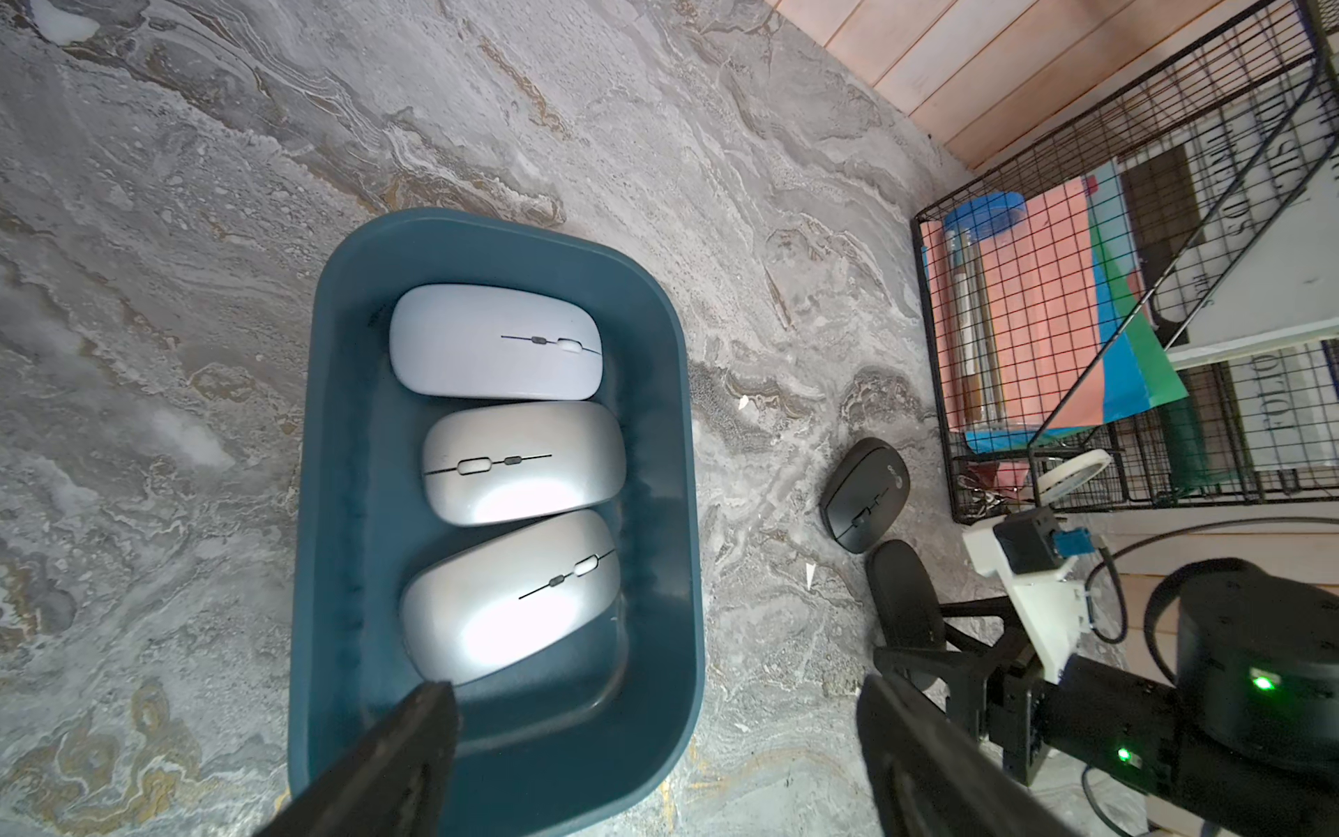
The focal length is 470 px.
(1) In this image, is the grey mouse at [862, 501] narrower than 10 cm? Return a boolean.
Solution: True
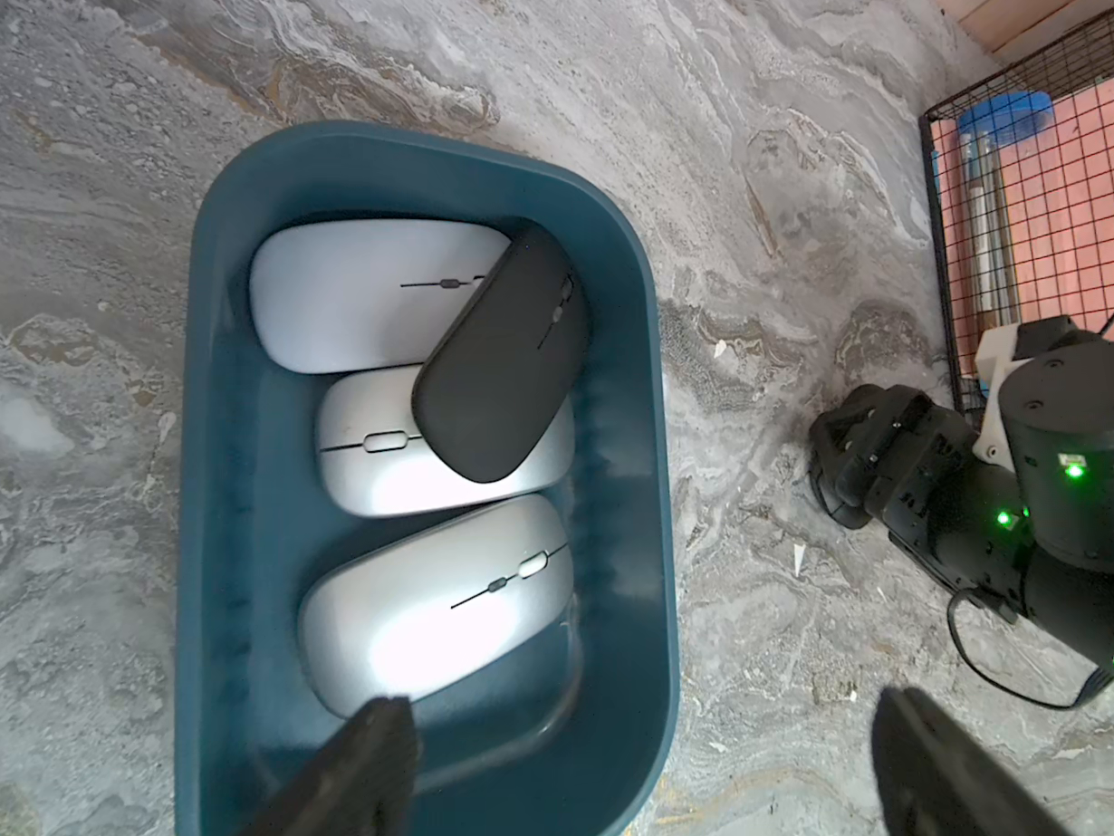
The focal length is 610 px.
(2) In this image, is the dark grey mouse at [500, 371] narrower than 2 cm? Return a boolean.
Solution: False
